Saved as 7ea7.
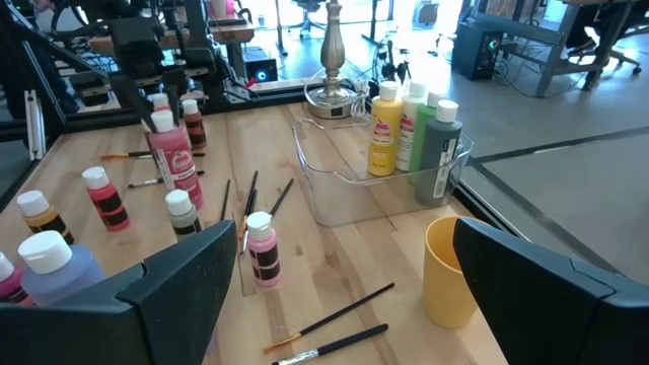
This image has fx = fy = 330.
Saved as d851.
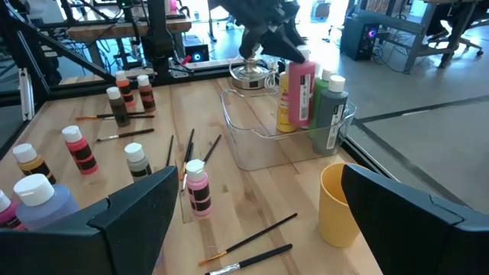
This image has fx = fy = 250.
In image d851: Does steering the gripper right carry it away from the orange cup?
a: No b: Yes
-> a
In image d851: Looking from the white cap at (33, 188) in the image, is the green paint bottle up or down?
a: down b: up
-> b
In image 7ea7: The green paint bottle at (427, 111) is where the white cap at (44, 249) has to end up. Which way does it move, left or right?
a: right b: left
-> a
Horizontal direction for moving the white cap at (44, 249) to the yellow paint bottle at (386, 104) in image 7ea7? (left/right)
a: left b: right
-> b
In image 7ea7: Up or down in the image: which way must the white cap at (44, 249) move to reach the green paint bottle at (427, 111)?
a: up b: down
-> a
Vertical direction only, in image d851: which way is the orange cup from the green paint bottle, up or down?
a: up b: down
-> b
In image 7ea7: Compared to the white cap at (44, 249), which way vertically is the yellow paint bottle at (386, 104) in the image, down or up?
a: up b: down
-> a
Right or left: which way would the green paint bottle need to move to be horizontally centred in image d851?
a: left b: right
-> a
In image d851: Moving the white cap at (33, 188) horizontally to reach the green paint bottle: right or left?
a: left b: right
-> b
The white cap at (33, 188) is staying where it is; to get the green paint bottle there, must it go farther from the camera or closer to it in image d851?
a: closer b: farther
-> a
